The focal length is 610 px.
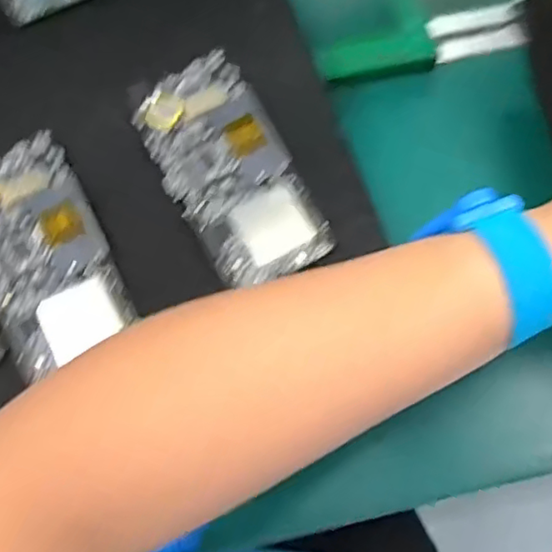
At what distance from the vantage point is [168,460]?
8.18 inches

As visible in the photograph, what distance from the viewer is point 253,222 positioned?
38.2 cm

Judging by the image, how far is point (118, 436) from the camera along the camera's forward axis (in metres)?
0.202

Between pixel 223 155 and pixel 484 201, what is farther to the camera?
pixel 223 155

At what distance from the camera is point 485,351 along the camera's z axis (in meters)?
0.234

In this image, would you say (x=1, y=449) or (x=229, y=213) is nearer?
(x=1, y=449)

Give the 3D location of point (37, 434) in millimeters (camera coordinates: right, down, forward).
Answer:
(-76, 51, 199)

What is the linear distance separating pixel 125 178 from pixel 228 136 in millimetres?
70

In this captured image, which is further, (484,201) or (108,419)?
(484,201)

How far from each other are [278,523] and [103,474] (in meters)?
0.206

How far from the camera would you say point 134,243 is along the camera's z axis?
1.234ft

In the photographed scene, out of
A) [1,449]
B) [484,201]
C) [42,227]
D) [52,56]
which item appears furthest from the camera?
[52,56]

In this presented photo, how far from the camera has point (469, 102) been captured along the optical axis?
451 mm

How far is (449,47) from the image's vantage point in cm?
44.6

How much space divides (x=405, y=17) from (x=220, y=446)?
1.201 ft

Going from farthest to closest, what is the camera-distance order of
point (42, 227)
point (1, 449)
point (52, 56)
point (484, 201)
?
point (52, 56) → point (42, 227) → point (484, 201) → point (1, 449)

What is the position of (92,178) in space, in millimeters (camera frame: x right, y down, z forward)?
(-115, -62, 382)

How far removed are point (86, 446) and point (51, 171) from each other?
23.9 cm

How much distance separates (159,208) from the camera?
38.0 centimetres

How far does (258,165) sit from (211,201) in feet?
0.125

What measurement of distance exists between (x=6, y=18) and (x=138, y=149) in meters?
0.172

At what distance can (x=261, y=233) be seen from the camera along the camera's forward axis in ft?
1.245

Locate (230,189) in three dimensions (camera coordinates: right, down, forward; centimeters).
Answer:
(-2.9, -5.5, 38.5)
